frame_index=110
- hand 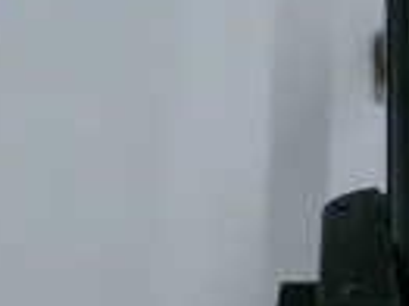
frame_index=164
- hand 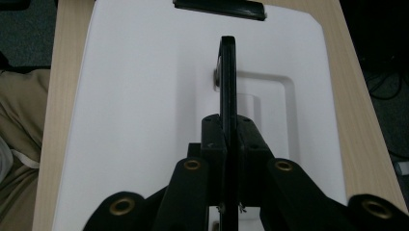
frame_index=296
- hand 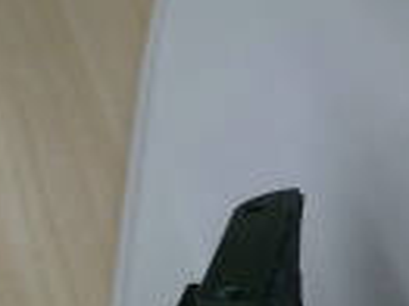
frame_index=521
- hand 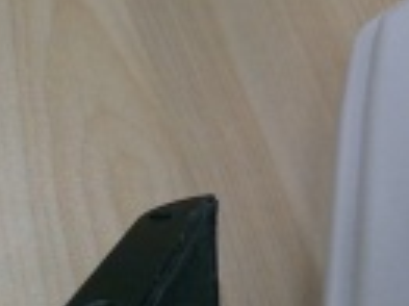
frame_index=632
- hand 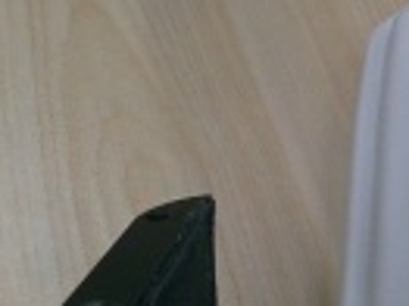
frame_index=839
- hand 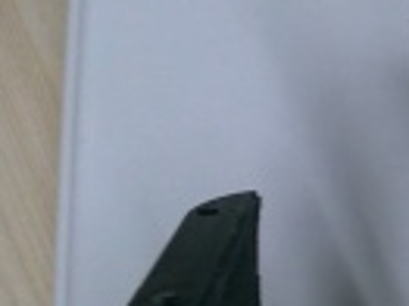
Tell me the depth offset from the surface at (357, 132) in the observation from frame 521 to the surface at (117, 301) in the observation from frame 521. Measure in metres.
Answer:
Approximately -0.08 meters.
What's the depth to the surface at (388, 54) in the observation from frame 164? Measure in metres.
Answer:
Approximately 1.21 meters.
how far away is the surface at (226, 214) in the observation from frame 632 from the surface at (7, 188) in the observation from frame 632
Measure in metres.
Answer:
Approximately 0.05 meters.
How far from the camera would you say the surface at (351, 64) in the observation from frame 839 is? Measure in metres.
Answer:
Approximately 0.15 meters.
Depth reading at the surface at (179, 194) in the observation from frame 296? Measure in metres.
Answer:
Approximately 0.16 meters.
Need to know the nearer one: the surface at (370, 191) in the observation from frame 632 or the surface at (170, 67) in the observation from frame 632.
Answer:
The surface at (370, 191) in the observation from frame 632.
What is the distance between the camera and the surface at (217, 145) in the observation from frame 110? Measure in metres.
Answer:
Approximately 0.13 meters.
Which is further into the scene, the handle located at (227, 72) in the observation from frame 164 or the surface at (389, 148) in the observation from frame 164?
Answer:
The surface at (389, 148) in the observation from frame 164.
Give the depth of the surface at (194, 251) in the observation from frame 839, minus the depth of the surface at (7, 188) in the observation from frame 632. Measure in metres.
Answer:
-0.09 meters.
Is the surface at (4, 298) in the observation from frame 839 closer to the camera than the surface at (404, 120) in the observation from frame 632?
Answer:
No.
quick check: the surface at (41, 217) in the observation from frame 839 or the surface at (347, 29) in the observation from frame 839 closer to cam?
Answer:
The surface at (347, 29) in the observation from frame 839.
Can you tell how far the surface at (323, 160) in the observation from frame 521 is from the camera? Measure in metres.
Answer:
Approximately 0.17 meters.
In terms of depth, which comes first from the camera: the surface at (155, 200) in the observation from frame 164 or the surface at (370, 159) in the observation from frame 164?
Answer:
The surface at (155, 200) in the observation from frame 164.
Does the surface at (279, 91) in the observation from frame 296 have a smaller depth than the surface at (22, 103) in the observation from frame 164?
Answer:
Yes.
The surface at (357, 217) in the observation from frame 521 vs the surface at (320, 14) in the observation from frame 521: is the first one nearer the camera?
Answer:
Yes.
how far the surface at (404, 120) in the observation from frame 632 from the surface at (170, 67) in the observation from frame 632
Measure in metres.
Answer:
Approximately 0.07 meters.
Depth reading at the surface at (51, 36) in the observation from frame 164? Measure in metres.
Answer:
Approximately 1.02 meters.
